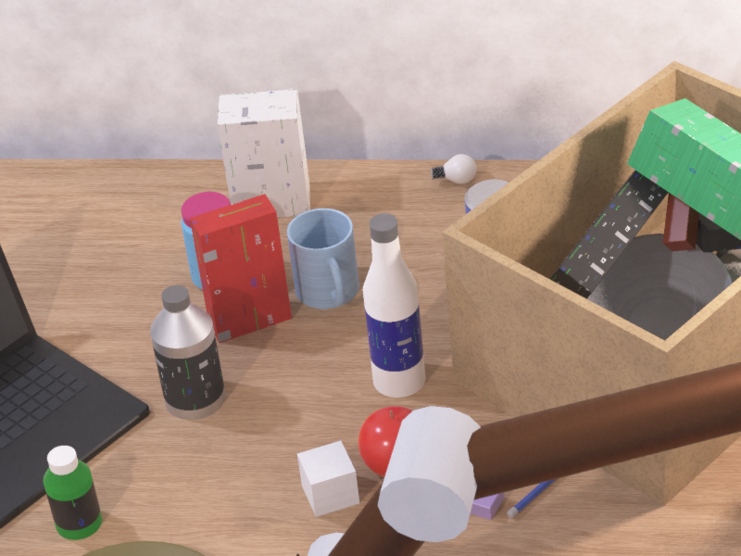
1. Range to the box at column 609, row 235?
1: 4.02 m
2: 2.19 m
2
2. the camera and the cube at column 328, row 478 less than 1 m apart?
1: No
2: Yes
1
3. Say which is nearer to the lens: the point at column 642, row 76 or the pencil at column 528, row 499.
1: the pencil at column 528, row 499
2: the point at column 642, row 76
1
4. Is the distance from the camera to the point at column 555, row 468 smaller than the distance from the camera to the point at column 393, row 74?
1: Yes
2: No
1
5. What is the depth value of the point at column 178, row 470?
1: 2.22 m
2: 4.10 m
1
6. Verify: the point at column 146, row 487 has smaller depth from the camera than the point at column 141, row 164.
1: Yes
2: No
1
7. Has the point at column 462, row 183 got more than 1 m of space between it and the camera?
1: Yes
2: No
1
